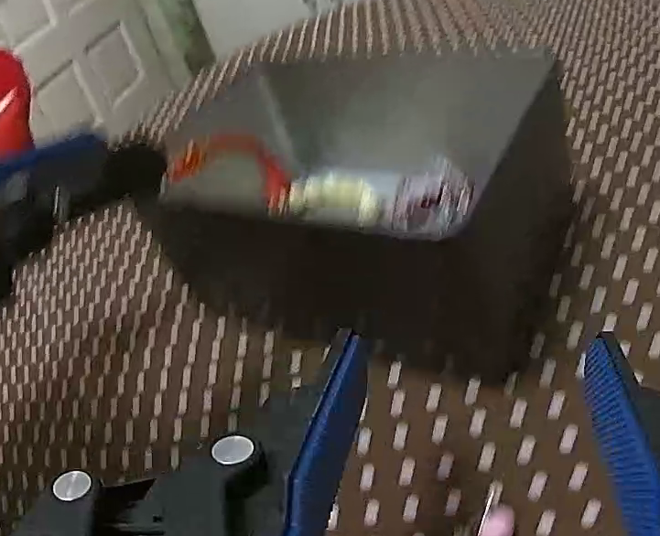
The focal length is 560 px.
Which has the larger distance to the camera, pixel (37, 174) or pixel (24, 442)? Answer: Comparing pixel (37, 174) with pixel (24, 442), the object at greater depth is pixel (24, 442).
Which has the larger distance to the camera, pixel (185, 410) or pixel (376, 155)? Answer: Comparing pixel (185, 410) with pixel (376, 155), the object at greater depth is pixel (376, 155).
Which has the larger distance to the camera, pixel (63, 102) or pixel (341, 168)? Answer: Comparing pixel (63, 102) with pixel (341, 168), the object at greater depth is pixel (63, 102).
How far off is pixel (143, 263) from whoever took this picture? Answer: Seen from the camera, pixel (143, 263) lies at a depth of 28.2 cm.
